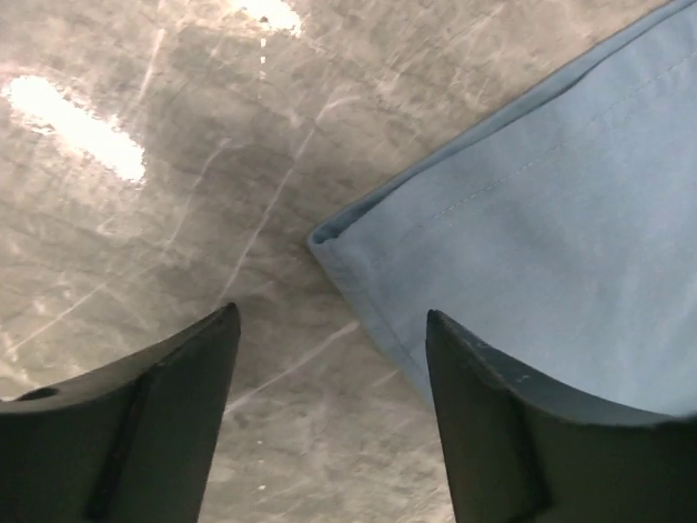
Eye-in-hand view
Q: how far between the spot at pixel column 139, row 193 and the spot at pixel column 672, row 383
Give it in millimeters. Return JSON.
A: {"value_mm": 256}
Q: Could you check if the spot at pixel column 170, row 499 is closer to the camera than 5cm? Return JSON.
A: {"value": false}
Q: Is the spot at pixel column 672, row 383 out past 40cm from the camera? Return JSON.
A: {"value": false}
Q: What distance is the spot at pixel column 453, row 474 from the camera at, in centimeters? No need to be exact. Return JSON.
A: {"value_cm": 11}
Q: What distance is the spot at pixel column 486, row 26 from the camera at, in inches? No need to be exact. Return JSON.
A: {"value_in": 5}
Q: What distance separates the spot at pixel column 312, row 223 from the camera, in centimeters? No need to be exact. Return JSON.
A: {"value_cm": 15}
